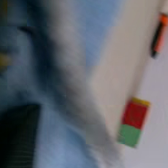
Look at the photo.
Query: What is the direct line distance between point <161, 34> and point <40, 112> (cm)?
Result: 53.4
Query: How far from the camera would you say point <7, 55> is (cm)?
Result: 7.6
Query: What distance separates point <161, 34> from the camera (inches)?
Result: 22.3
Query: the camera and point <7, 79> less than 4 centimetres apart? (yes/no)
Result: No
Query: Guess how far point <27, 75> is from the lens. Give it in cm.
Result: 8.7
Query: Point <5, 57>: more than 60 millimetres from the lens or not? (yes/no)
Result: Yes
